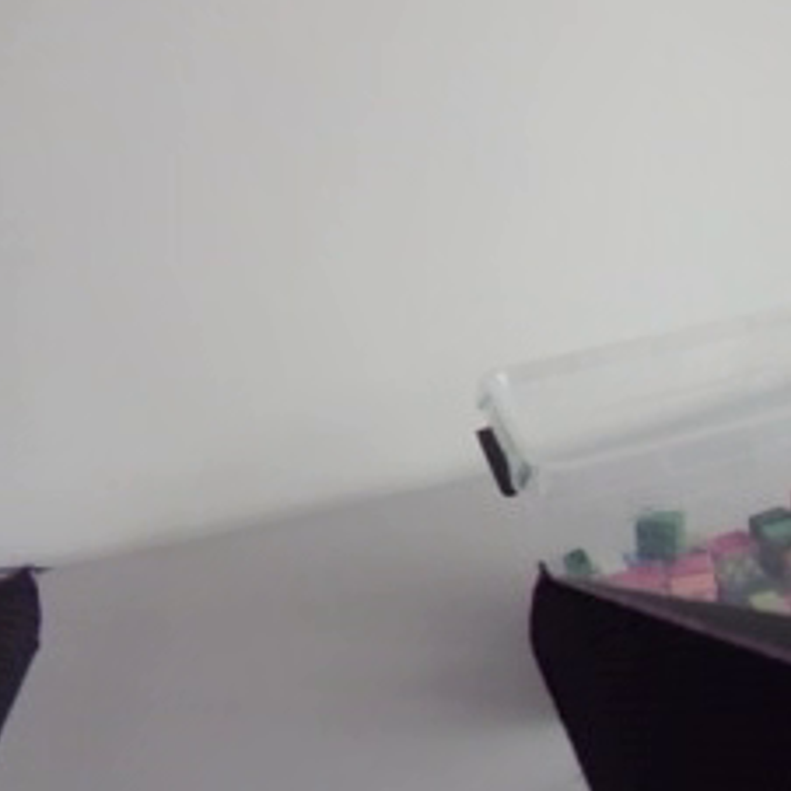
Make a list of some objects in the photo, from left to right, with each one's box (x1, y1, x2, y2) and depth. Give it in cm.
colored cube block: [634, 511, 686, 564]; 36.9 cm
colored cube block: [668, 553, 718, 602]; 37.9 cm
colored cube block: [714, 556, 780, 602]; 38.0 cm

